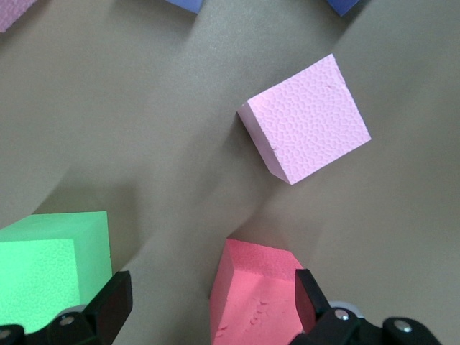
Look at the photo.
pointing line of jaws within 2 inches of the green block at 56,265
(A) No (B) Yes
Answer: A
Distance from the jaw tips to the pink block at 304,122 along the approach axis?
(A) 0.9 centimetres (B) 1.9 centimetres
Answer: B
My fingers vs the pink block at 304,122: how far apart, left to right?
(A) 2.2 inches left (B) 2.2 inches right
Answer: B
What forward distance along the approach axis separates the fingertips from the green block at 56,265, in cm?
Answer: 0.7 centimetres
